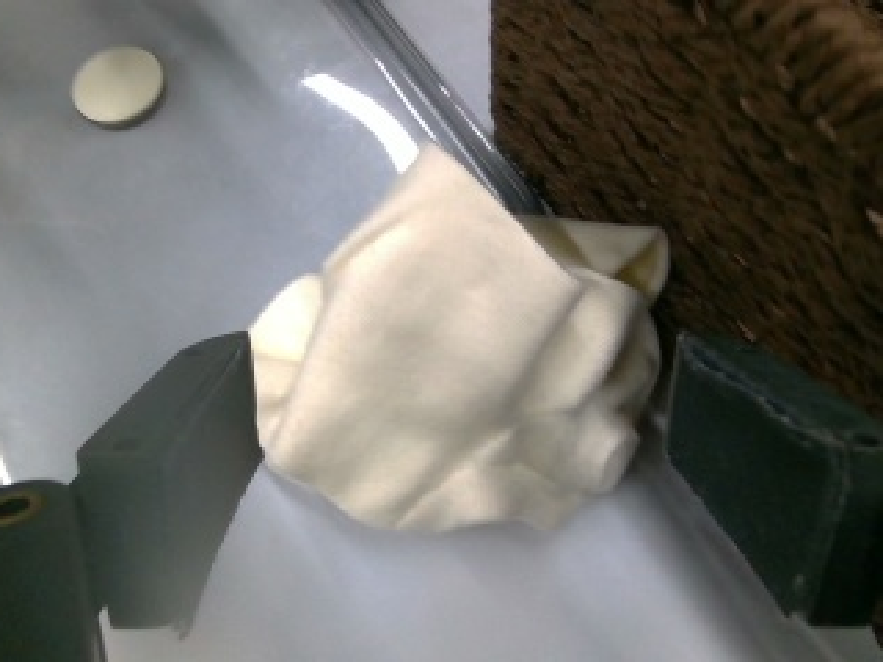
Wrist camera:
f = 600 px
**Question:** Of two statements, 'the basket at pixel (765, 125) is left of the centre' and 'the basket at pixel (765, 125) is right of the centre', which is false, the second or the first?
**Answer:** the first

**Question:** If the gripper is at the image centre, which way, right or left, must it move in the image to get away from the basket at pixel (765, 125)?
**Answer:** left

